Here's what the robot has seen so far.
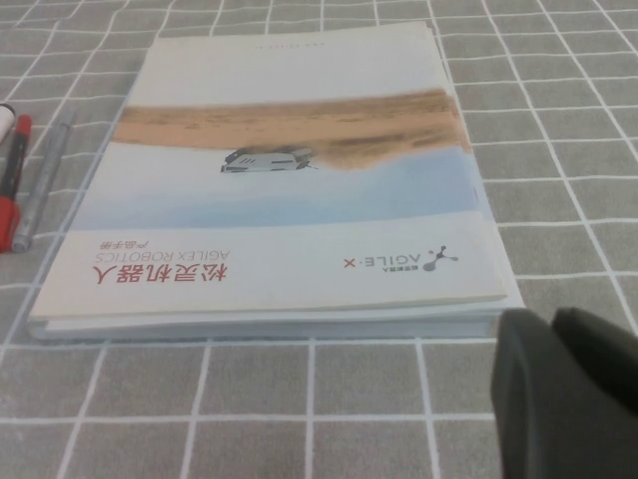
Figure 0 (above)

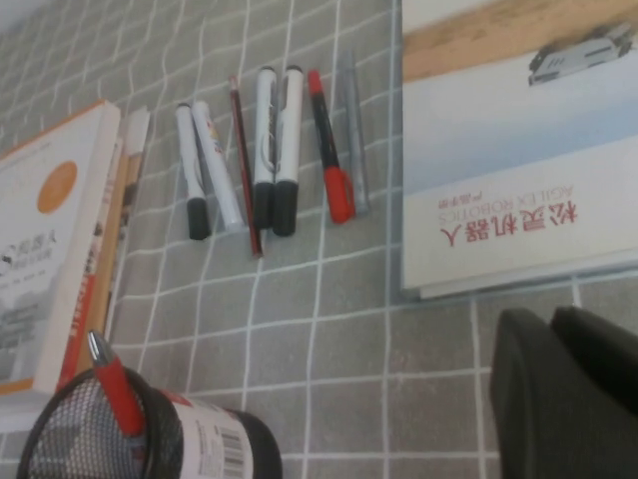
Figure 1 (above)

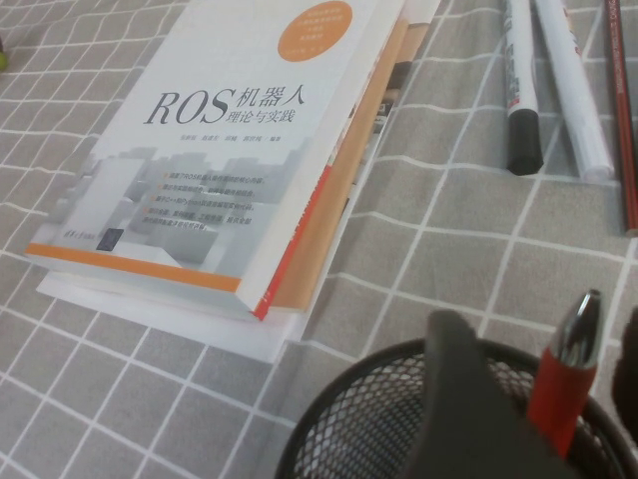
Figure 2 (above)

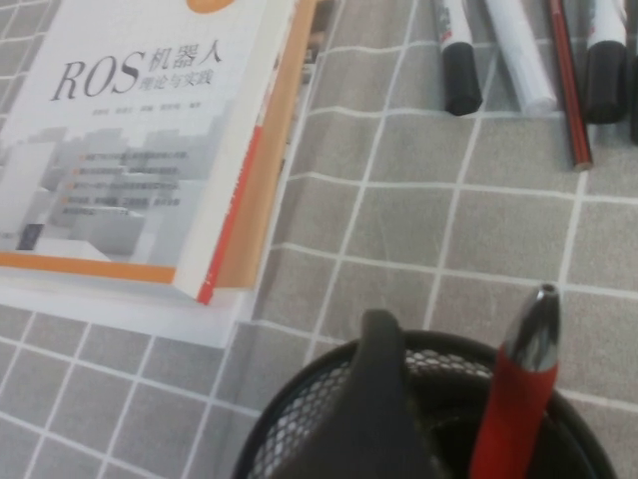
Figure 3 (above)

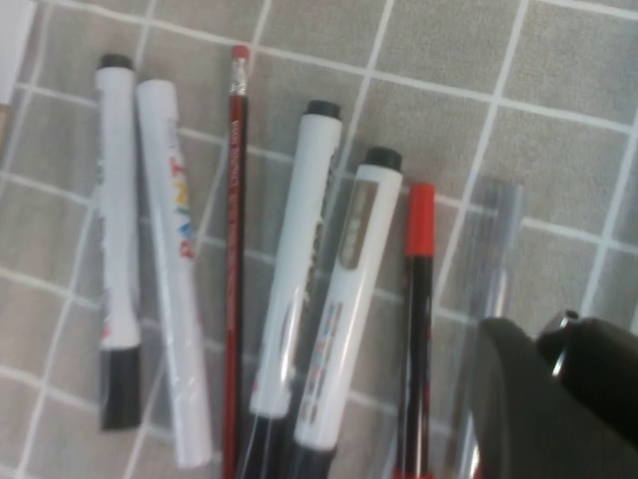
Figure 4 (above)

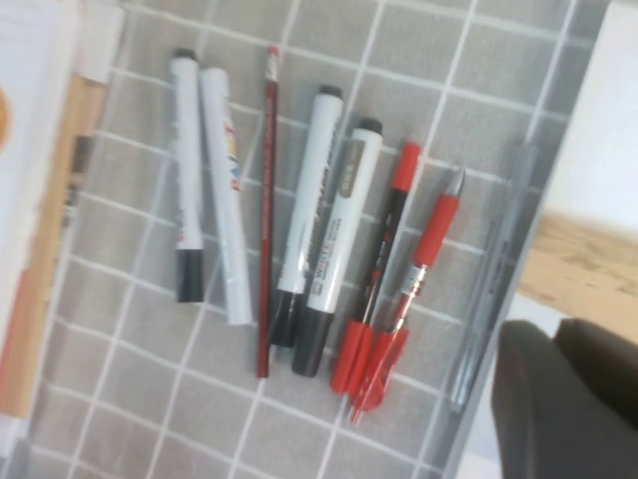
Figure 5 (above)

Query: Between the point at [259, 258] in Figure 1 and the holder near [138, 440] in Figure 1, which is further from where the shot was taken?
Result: I'd go with the point at [259, 258] in Figure 1.
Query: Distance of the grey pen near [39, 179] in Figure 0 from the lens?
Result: It's 37 cm away.
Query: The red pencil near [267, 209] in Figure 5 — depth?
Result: About 34 cm.
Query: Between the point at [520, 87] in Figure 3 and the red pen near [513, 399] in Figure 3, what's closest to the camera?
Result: The red pen near [513, 399] in Figure 3 is nearer the lens.
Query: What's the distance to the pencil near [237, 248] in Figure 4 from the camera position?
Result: It's 23 cm away.
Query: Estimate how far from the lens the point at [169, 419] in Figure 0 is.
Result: The depth is 25 cm.
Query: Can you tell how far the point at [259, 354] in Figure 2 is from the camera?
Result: About 30 cm from the camera.
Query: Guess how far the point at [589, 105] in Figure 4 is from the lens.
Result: Maybe 21 cm.
